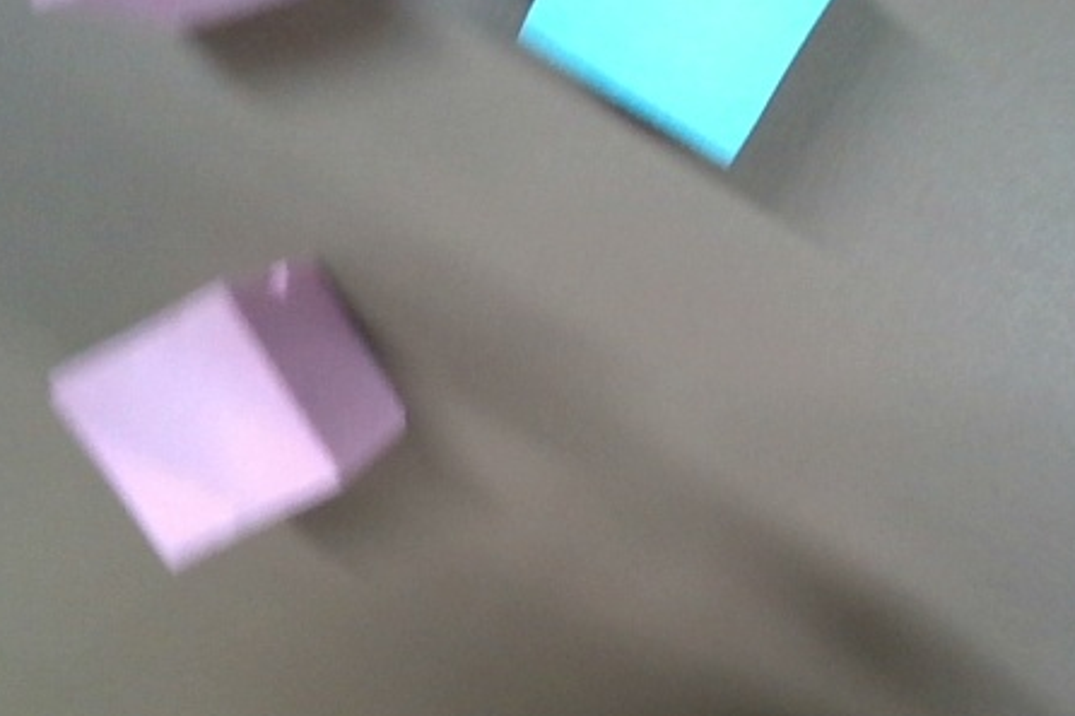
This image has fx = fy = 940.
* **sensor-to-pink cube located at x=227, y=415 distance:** 25.1 centimeters
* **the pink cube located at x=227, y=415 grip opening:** 8.3 centimeters
